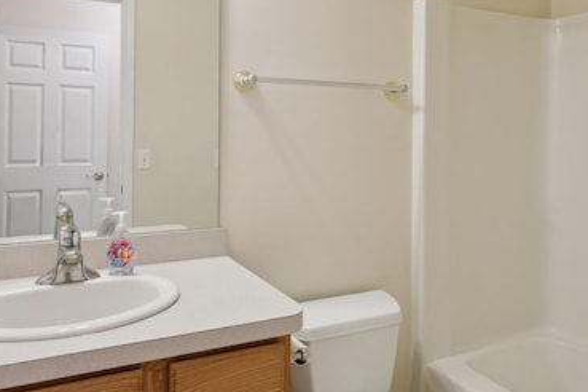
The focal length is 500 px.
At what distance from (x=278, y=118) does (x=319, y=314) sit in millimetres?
644

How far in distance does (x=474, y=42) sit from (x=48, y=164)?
1.64 m

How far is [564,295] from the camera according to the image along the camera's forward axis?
2.27m

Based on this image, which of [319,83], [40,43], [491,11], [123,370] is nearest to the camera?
[123,370]

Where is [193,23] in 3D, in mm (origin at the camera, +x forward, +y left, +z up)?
(1507, 315, 542)

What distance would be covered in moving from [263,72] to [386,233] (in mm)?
779

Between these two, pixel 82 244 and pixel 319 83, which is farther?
pixel 319 83

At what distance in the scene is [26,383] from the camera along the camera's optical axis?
2.86ft

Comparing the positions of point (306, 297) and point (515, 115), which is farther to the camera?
point (515, 115)

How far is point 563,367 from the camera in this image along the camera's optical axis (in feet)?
7.16

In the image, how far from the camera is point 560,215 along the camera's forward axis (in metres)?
2.27

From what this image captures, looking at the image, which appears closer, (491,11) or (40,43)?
(40,43)

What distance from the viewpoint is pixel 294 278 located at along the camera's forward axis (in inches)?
69.4

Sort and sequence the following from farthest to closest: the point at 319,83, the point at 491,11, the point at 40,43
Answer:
the point at 491,11, the point at 319,83, the point at 40,43

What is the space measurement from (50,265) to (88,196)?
213 millimetres

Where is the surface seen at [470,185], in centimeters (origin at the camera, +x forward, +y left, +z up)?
(206, -71, 5)

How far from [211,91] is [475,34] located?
114cm

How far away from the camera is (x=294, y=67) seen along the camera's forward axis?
5.48ft

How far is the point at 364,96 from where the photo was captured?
1830 mm

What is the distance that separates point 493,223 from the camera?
84.2 inches

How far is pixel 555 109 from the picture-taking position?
225cm

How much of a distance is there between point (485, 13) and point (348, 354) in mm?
1434

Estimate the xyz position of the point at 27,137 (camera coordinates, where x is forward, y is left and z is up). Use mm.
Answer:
(1357, 746, 164)
